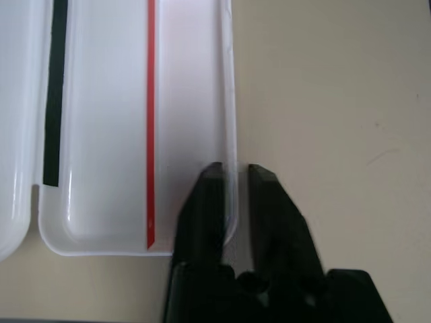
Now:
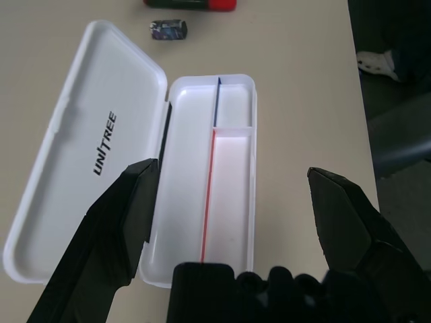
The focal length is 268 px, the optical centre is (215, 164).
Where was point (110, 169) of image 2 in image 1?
out of view
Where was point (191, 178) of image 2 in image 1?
[120, 69]
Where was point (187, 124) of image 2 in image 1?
out of view
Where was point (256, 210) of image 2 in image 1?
[238, 112]
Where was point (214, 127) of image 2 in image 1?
out of view
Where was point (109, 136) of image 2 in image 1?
out of view
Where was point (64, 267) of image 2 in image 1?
on the gripper
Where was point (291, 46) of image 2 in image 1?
out of view
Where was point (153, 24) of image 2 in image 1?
out of view
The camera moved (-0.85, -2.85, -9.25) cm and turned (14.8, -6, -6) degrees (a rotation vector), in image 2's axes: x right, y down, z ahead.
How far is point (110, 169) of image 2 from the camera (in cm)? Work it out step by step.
In image 1: out of view, so can't triangulate
Depth by eye ≈ 20.8 cm
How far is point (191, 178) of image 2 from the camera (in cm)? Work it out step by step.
In image 1: (120, 69)
Lens distortion: small
With the camera's turn undone = (120, 69) rotated by (-14.8, 6, 6) degrees = (161, 136)
Shift in y = 136 − 178 = -42 px
Pixels from centre = 136 − 164 = -28 px
Depth = (focal length × move down − pixels from centre × move ahead) / shift = (268 × (-2.85) − (-28) × (-9.25)) / (-42) = (-763.8 − 259) / (-42) = -1022.8 / (-42) = 24.4 cm
